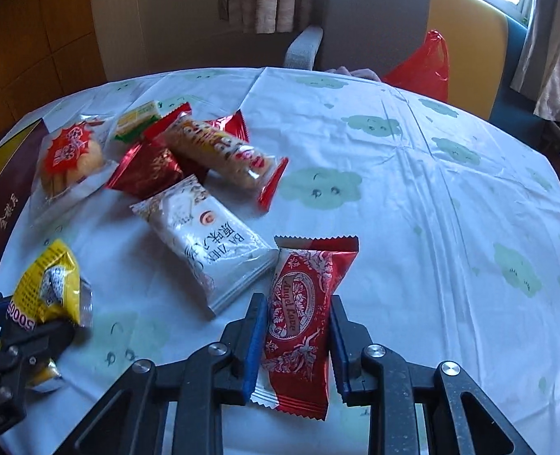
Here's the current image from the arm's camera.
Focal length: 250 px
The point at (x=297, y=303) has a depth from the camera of 10.9 centimetres.
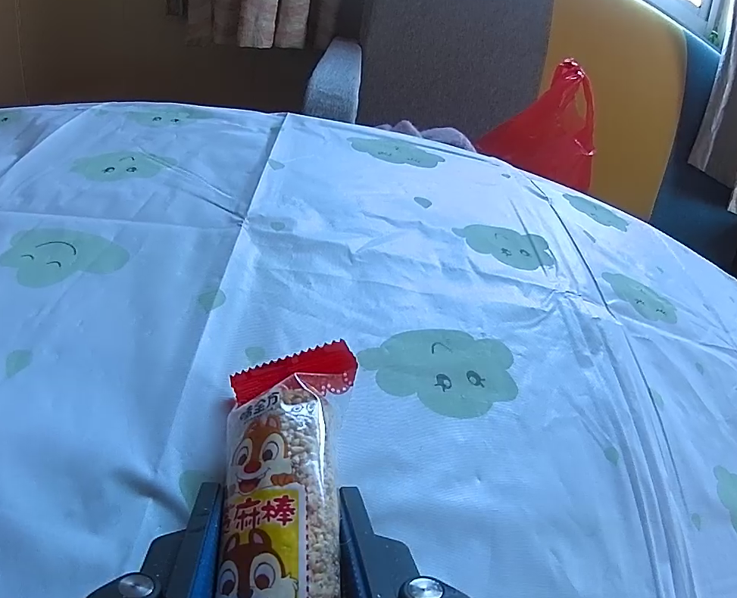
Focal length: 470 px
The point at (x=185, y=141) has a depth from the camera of 29.1 centimetres.
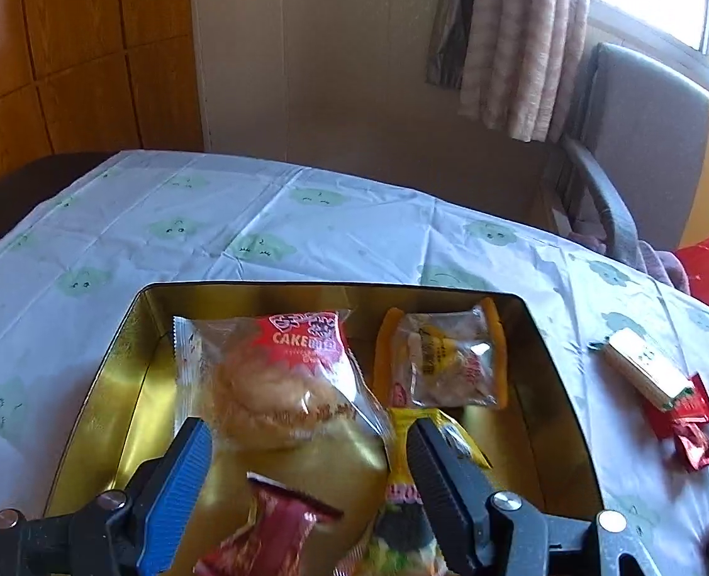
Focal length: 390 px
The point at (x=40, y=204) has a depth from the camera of 44.2 centimetres.
